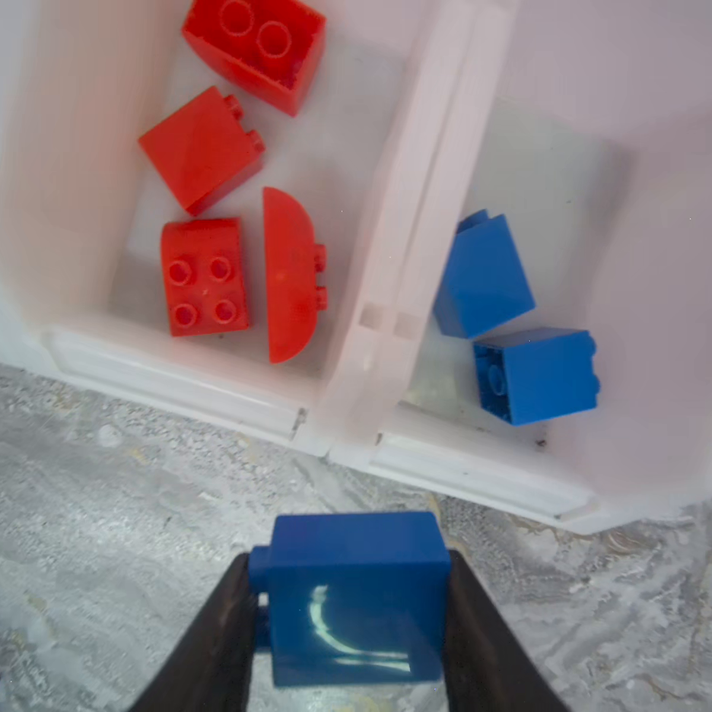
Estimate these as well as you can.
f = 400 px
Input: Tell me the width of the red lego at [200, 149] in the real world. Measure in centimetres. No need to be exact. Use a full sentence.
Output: The red lego at [200, 149] has a width of 4 centimetres.
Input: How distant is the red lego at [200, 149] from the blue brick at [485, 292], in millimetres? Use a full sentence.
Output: A string stretched from the blue brick at [485, 292] to the red lego at [200, 149] would measure 129 millimetres.
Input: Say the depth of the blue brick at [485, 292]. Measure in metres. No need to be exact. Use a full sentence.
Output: The distance from the camera to the blue brick at [485, 292] is 0.16 metres.
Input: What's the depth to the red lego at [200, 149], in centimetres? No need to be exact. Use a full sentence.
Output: The camera is separated from the red lego at [200, 149] by 17 centimetres.
